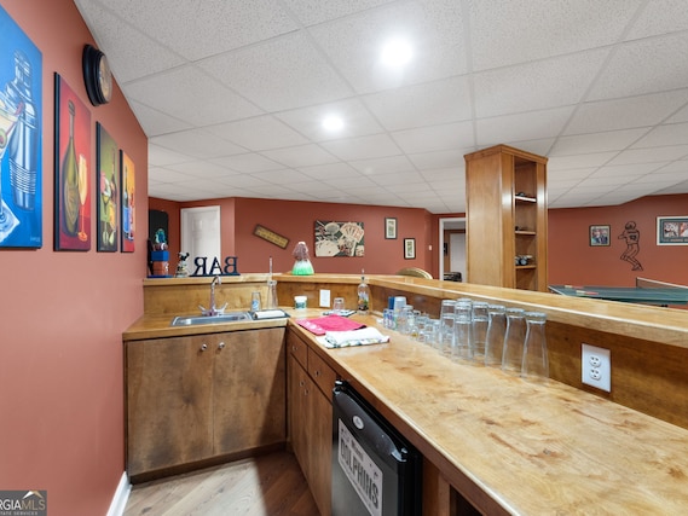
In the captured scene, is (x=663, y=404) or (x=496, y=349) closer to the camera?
(x=663, y=404)

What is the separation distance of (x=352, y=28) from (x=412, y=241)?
579 cm

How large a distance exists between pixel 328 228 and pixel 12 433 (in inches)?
212

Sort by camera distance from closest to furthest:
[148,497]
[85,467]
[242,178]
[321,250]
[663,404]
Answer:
[663,404] < [85,467] < [148,497] < [242,178] < [321,250]

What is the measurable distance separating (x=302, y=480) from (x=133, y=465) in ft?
3.18

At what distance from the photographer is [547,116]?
2.27m

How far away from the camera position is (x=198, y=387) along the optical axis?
1.97m

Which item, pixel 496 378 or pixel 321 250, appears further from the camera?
pixel 321 250

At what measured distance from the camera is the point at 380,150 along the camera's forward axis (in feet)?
10.1

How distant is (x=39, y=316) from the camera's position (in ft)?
3.22

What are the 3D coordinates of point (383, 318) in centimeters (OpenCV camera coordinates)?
(25, 37, 192)

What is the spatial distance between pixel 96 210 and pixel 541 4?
211 centimetres

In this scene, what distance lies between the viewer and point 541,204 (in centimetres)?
326

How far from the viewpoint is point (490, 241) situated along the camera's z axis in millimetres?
3048

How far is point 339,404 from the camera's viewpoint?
3.77 feet

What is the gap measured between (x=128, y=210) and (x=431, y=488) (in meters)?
2.18

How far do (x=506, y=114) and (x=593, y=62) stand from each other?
644 mm

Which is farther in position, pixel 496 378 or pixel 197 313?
pixel 197 313

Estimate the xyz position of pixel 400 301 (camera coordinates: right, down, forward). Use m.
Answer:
(0.35, 0.26, 1.86)

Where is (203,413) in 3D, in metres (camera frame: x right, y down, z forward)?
(-0.86, 0.97, 1.98)

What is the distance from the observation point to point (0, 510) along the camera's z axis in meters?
0.81

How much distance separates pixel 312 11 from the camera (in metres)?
1.32

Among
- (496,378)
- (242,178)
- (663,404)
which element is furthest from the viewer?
(242,178)
